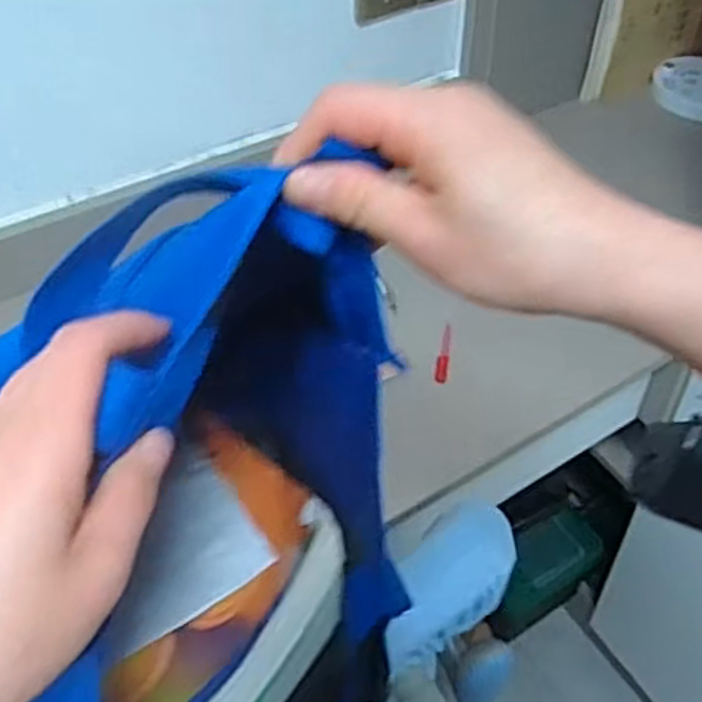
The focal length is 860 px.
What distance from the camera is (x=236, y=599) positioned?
458 millimetres

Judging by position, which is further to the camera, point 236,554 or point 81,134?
point 81,134

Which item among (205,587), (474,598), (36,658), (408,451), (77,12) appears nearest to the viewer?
(36,658)

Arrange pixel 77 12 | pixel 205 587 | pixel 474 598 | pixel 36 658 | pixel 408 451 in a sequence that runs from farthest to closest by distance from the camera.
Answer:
pixel 408 451, pixel 77 12, pixel 474 598, pixel 205 587, pixel 36 658

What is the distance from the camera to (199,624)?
457 millimetres

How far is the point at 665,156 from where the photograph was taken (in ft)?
4.032

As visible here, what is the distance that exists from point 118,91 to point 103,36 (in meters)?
0.066

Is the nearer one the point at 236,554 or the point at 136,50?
the point at 236,554

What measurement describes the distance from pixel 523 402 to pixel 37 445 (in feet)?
2.817

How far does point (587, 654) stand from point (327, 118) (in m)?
1.384

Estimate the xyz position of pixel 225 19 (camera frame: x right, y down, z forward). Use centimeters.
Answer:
(-15.4, -41.3, 105.0)

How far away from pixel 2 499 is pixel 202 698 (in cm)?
20.8

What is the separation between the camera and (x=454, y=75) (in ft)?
3.646

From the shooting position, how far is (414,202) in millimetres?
281

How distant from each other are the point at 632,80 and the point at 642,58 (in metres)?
0.034

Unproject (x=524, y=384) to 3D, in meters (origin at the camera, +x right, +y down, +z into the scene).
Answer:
(0.217, 0.040, 1.056)

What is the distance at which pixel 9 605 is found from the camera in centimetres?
24.8

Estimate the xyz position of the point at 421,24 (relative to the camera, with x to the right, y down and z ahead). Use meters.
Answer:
(0.091, -0.420, 1.064)

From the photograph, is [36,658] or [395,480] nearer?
[36,658]

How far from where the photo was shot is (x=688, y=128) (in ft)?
3.971

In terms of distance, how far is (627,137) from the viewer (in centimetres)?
122.8

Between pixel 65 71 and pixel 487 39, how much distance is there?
20.82 inches

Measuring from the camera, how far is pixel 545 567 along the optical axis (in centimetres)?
137.5
